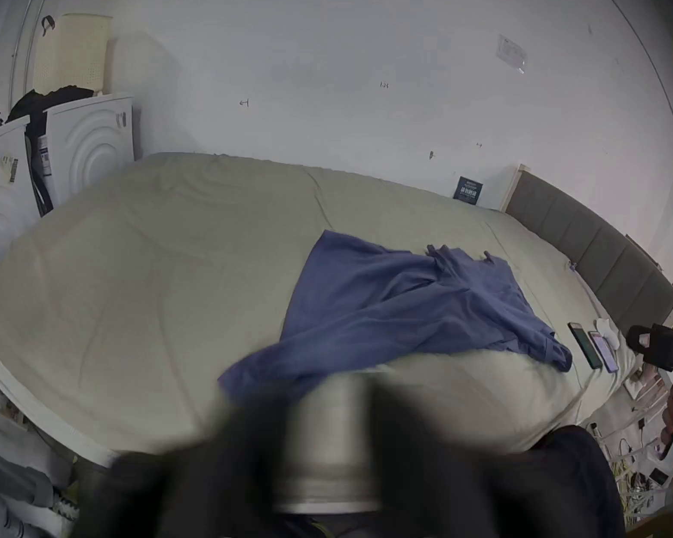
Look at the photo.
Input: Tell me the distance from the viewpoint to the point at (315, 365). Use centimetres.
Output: about 27.2 cm
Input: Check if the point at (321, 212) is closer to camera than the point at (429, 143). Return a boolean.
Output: true
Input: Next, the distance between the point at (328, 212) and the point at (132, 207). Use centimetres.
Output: about 52.9 cm
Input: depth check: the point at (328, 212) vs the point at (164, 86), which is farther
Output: the point at (164, 86)
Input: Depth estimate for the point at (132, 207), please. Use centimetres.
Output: about 47.0 cm
